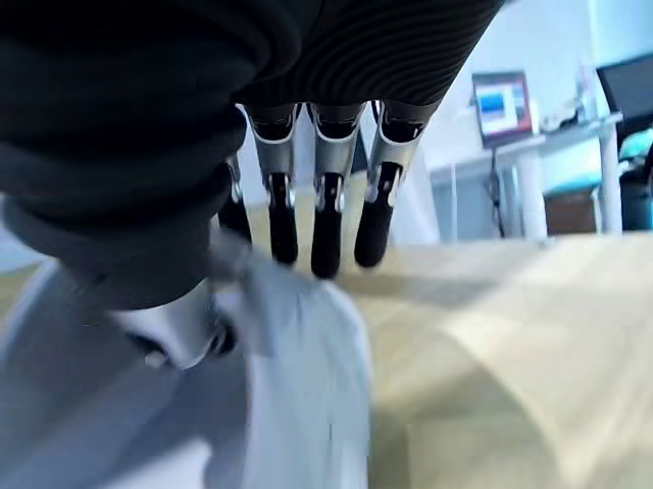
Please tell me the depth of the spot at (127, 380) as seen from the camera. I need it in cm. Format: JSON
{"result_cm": 14.4}
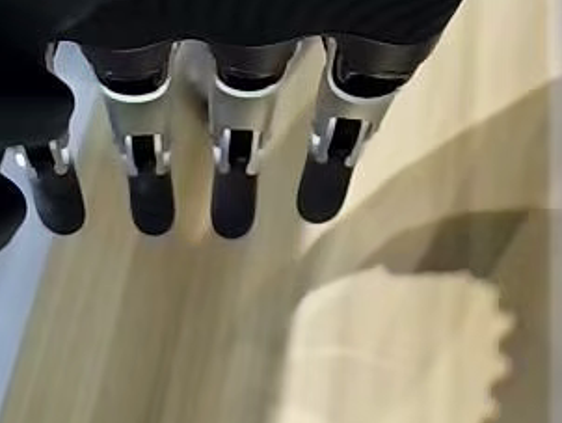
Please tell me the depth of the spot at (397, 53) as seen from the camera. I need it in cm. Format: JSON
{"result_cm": 11.3}
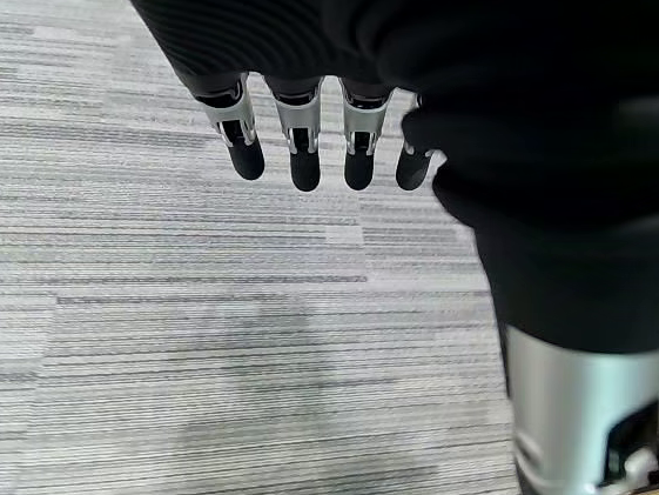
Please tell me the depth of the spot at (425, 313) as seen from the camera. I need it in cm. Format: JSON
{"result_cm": 59.7}
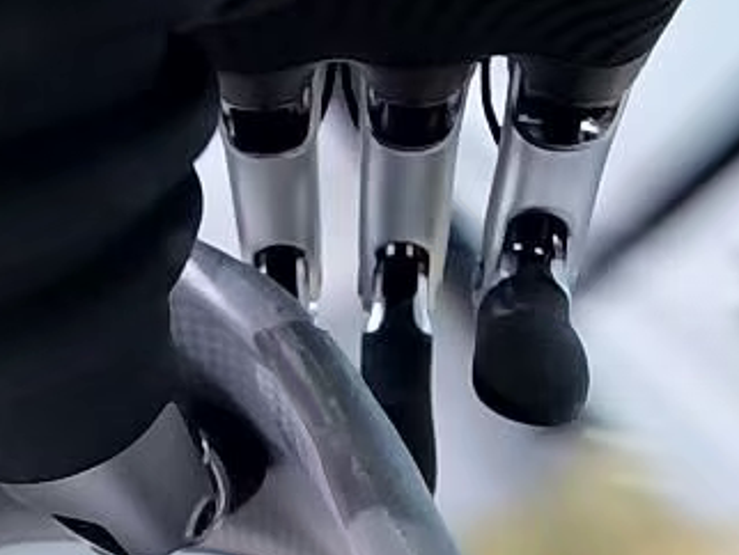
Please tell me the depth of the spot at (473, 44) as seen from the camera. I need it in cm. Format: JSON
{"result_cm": 8.8}
